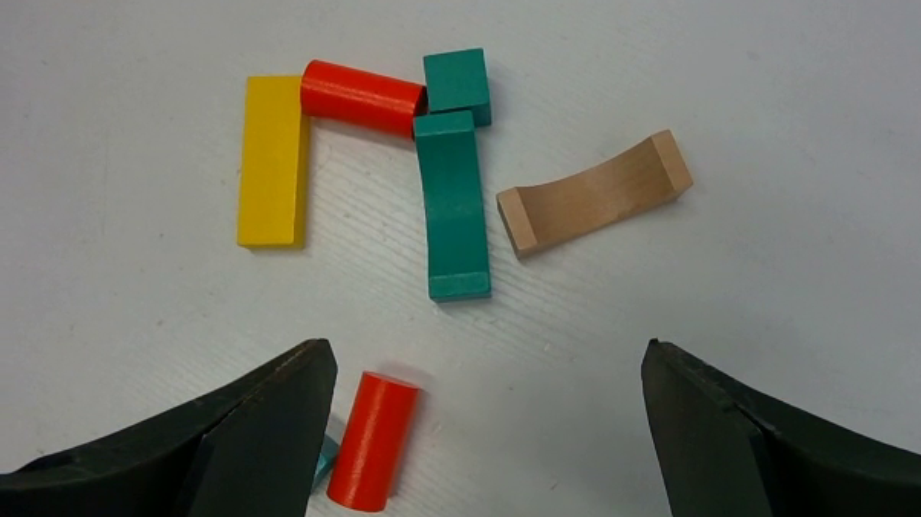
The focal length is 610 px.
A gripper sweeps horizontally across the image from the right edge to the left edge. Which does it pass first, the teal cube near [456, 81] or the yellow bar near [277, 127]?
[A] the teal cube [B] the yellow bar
[A] the teal cube
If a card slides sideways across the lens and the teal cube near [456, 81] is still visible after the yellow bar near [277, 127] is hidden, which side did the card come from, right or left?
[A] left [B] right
[A] left
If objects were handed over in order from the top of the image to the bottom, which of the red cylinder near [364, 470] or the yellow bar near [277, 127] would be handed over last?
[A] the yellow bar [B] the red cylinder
[B] the red cylinder
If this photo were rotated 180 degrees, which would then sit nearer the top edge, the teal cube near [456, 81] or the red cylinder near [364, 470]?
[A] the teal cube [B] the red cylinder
[B] the red cylinder
